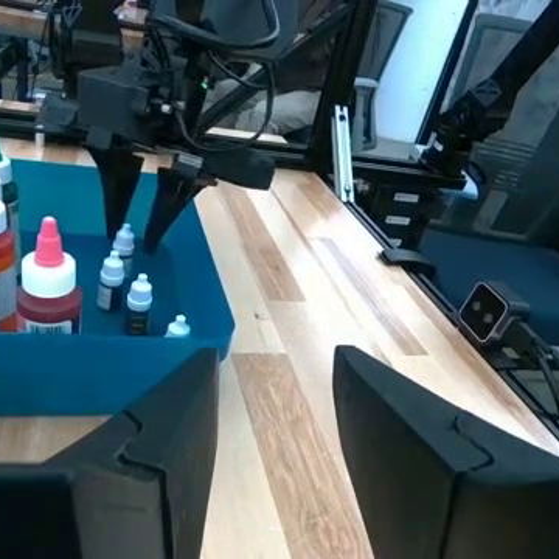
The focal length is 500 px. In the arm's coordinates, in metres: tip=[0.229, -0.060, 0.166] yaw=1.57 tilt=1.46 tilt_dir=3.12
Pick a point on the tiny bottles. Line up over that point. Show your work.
Tiny bottles: at (140, 298)
Going straight down, the gripper lands: below the image
Gap right in the image ≈ -0.058 m
Gap up in the image ≈ 0.230 m
Image right, in the arm's axes = (cos(yaw), sin(yaw)) = (cos(1.57), sin(1.57)) = (0.001, 1.000)
Image up, in the arm's axes = (-sin(yaw), cos(yaw)) = (-1.000, 0.001)
Move = gap right * image right + gap up * image up = -0.058 * (0.001, 1.000) + 0.230 * (-1.000, 0.001) = (-0.230, -0.058) m
New position = tip + move = (0.229, -0.060) + (-0.230, -0.058) = (-0.001, -0.118) m
Distance to move = sqrt((-0.230)^2 + (-0.058)^2) = 0.237 m
Lined up before the move (within 0.02 m)? 0.237 >= 0.02, so no
